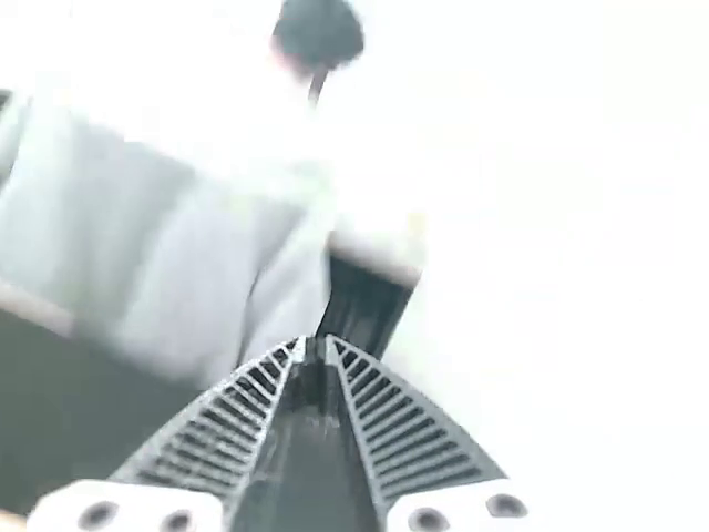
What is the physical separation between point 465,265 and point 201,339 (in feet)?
1.695

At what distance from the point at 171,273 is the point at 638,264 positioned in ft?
2.217

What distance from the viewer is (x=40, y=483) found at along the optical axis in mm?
420

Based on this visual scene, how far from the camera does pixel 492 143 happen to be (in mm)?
1001

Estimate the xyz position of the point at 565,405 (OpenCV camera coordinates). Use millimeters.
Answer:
(325, 220, 756)

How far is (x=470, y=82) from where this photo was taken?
3.577ft

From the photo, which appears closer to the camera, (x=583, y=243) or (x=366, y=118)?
(x=583, y=243)

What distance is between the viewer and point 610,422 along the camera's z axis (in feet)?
2.299

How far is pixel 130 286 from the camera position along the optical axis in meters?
0.752

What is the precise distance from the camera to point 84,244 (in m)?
0.749

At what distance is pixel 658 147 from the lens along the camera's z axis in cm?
74.1

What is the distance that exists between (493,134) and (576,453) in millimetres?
599

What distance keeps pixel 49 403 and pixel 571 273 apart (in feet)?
2.397

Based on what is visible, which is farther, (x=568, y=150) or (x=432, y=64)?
(x=432, y=64)

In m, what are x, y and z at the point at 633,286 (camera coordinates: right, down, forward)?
(0.408, 0.041, 0.724)

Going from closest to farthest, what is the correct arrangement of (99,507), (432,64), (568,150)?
(99,507) < (568,150) < (432,64)

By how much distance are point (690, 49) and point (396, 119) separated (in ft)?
2.138

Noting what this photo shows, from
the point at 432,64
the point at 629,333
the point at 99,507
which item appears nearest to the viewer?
the point at 99,507

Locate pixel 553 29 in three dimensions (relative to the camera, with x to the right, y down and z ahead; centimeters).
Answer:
(38.5, -42.9, 94.9)

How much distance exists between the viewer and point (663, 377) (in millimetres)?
665

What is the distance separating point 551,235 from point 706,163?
0.781 ft

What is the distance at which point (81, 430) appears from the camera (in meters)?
0.491

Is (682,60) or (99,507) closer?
(99,507)
